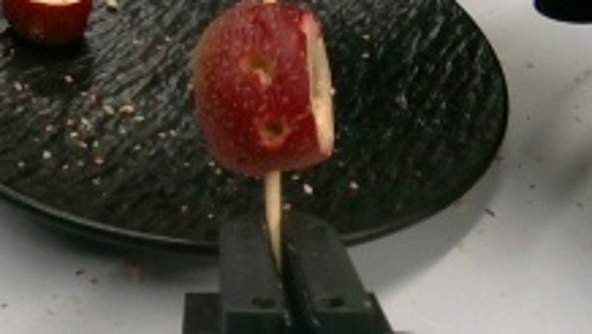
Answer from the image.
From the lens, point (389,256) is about 18 cm away.
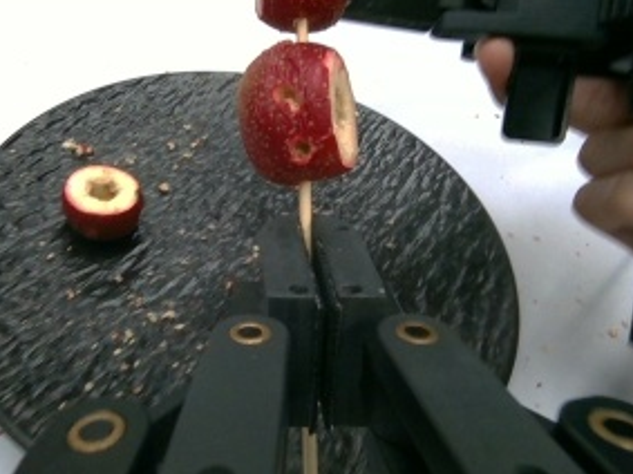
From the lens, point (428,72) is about 35 cm away.
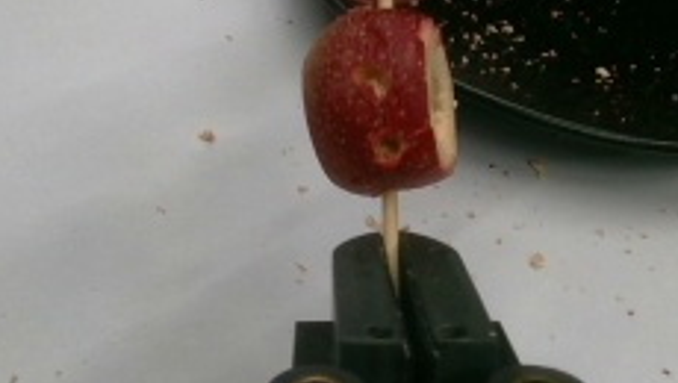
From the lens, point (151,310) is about 14 cm away.
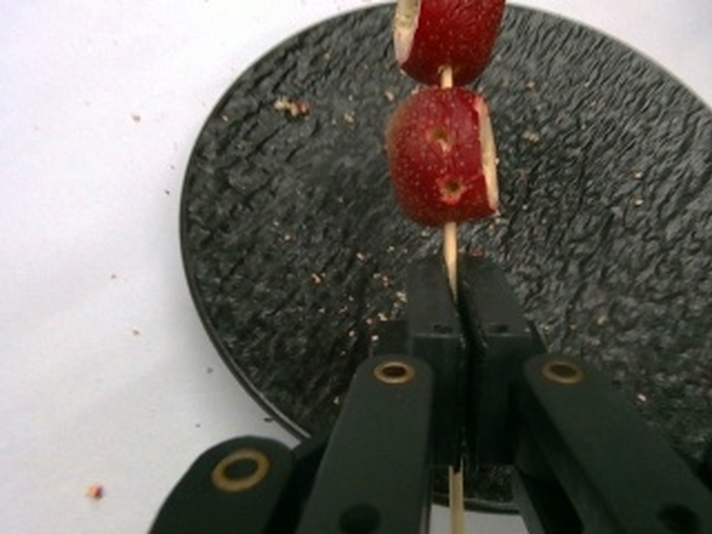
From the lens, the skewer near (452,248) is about 10 cm away.
